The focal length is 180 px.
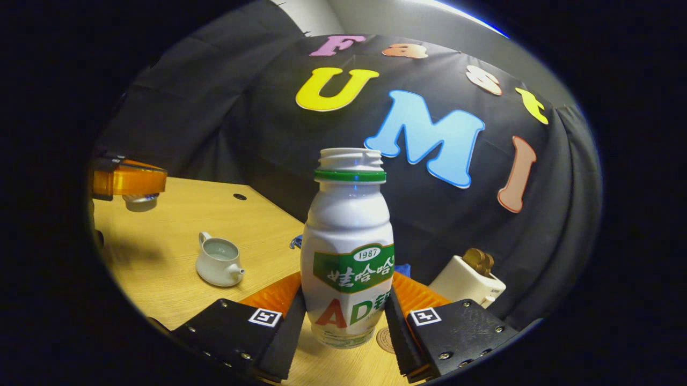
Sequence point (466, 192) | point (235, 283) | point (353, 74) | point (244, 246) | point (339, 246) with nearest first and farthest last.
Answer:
point (339, 246) → point (235, 283) → point (244, 246) → point (466, 192) → point (353, 74)

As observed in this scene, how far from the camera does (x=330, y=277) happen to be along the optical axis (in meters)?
0.080

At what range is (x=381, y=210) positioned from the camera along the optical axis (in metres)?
0.087

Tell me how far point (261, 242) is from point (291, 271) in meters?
0.127

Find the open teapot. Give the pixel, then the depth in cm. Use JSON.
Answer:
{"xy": [218, 264], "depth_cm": 18.0}

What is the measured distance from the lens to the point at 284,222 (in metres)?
0.555

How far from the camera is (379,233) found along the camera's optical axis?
83mm

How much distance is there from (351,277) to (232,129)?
2.772 feet

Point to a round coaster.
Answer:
(384, 340)

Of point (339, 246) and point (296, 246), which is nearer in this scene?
point (339, 246)

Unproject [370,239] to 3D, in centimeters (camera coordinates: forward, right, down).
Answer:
(8.0, 1.3, 2.3)

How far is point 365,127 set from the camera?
1.639 feet

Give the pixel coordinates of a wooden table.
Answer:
(161,252)

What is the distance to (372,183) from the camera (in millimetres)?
83

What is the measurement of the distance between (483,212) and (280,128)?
814mm

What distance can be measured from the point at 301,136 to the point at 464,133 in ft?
1.852

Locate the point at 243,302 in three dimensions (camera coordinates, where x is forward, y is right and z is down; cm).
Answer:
(7.4, -6.4, 7.5)

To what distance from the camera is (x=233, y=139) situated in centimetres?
61.8

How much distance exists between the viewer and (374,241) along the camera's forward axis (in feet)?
0.264

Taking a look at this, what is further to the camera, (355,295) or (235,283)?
(235,283)
